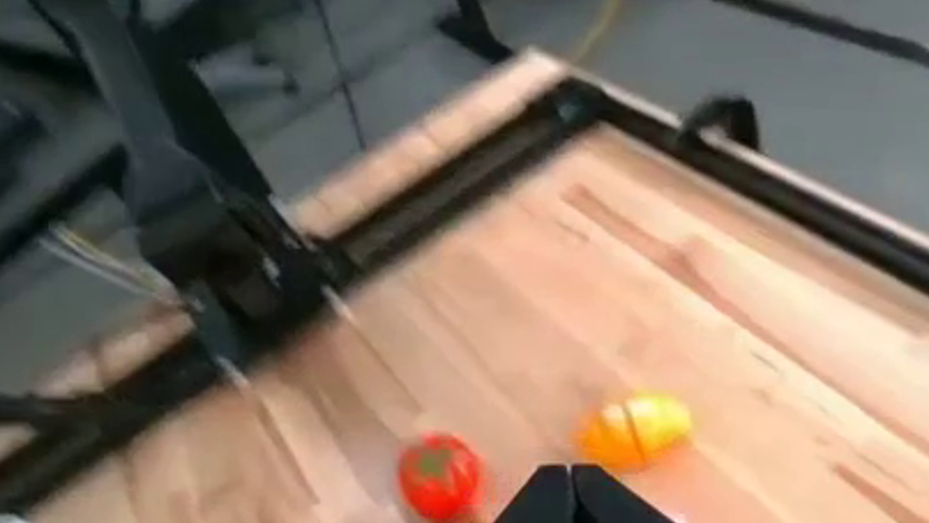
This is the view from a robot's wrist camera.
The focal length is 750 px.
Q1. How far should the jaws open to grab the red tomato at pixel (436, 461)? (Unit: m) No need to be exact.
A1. ~0.05 meters

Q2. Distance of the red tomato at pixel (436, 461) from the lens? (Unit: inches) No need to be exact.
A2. ~19 inches

